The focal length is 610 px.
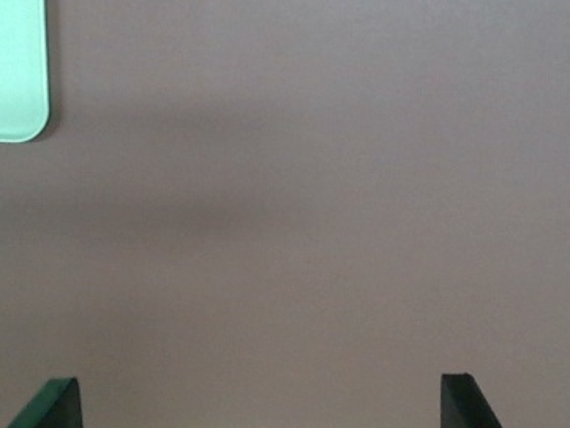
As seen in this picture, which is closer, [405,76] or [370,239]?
[405,76]

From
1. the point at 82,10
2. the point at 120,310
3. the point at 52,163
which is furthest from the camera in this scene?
the point at 120,310

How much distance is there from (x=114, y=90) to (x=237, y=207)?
0.169m

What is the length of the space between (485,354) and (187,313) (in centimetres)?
32.7

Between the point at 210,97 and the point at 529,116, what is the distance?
0.317 metres

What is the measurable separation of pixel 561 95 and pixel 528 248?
16.2cm

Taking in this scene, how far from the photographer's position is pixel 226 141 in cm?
61.2

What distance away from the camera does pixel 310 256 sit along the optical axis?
64.6cm

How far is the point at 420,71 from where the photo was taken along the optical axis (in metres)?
0.585

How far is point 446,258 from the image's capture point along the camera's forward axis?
643mm

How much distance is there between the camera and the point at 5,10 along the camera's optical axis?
1.889 feet

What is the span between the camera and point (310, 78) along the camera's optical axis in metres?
0.590

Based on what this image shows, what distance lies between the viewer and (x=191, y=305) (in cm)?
66.7

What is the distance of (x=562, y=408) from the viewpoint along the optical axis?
0.693 meters

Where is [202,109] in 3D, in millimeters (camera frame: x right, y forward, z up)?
(-81, 603, 104)

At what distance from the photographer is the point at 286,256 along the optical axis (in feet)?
2.123

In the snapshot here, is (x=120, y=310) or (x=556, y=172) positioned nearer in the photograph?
(x=556, y=172)

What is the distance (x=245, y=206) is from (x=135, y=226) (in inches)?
4.62

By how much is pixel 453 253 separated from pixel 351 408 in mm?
211

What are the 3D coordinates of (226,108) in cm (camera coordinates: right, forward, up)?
(-5.8, 60.1, 10.5)

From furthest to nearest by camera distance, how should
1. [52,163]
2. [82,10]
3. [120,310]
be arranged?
[120,310], [52,163], [82,10]

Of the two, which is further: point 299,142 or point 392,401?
point 392,401

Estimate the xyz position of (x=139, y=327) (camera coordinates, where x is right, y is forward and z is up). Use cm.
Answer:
(-15.6, 67.6, -12.1)
